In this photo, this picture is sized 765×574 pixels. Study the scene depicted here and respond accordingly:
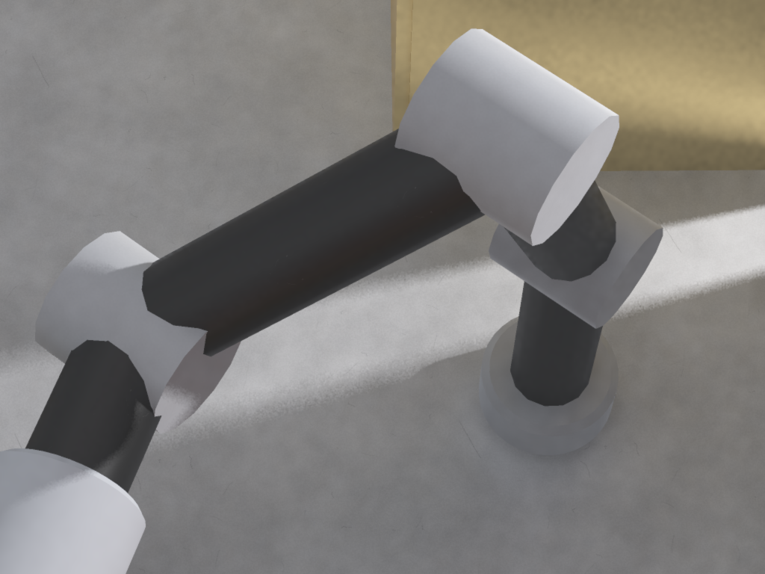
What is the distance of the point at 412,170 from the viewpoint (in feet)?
2.36

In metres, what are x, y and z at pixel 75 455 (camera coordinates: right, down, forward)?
(-0.111, 0.061, 0.740)

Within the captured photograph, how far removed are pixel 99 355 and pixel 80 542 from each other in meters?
0.08

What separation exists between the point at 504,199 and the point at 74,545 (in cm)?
19.3

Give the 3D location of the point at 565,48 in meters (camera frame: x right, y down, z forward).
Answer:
(0.093, -0.121, 1.041)

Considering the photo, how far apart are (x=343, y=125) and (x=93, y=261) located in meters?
0.41

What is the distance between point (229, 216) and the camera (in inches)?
44.96

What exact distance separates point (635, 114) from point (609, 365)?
0.14 m

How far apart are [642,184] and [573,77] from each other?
0.11 metres

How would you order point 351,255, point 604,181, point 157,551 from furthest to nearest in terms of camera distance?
point 604,181 → point 157,551 → point 351,255

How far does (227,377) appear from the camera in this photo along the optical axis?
1099 millimetres

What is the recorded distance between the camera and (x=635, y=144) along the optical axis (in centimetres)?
112.9

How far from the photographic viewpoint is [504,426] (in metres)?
1.06

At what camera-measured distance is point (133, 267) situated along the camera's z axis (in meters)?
0.77

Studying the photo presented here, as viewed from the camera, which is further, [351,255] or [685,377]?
[685,377]

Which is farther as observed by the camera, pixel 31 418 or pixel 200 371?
pixel 31 418

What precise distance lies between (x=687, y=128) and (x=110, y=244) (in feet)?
1.43

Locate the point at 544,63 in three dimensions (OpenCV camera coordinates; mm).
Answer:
(83, -115, 1053)

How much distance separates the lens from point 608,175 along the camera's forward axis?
1155 millimetres

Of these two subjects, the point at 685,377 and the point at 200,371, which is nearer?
the point at 200,371

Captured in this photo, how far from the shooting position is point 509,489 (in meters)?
1.07

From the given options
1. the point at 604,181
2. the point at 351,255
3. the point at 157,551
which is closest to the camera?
the point at 351,255

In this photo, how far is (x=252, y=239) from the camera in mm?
747
